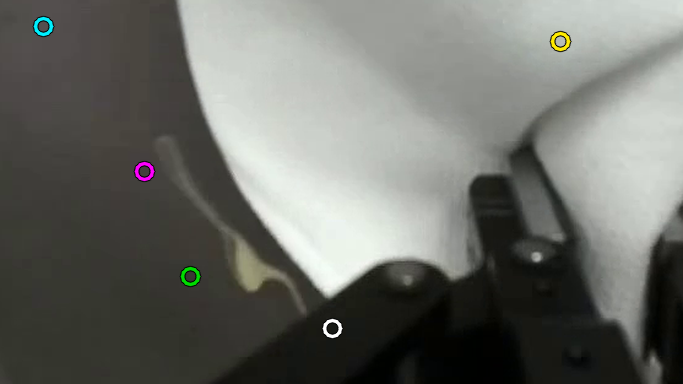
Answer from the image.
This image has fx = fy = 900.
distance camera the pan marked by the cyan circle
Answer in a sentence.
The pan marked by the cyan circle lies at roughly 0.208 meters from the camera.

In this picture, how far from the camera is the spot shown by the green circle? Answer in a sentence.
The spot shown by the green circle has a depth from the camera of 0.226 meters.

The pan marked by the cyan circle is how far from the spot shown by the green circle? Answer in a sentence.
The spot shown by the green circle and the pan marked by the cyan circle are 0.068 meters apart.

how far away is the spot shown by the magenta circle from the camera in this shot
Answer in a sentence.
The spot shown by the magenta circle appears at a camera distance of 0.220 meters.

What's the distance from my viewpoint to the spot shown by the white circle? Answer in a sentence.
The spot shown by the white circle sits 0.111 meters from the camera.

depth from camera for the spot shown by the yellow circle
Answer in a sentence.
The spot shown by the yellow circle lies at roughly 0.139 meters from the camera.

